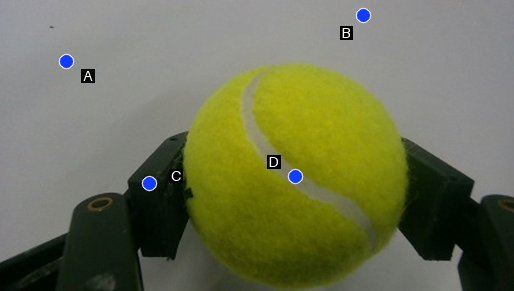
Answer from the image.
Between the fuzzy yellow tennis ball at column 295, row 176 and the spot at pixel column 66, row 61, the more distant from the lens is the spot at pixel column 66, row 61.
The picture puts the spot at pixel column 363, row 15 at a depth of 16 cm.
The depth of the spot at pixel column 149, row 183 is 7 cm.
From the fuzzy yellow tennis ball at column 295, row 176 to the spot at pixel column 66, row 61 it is 13 cm.
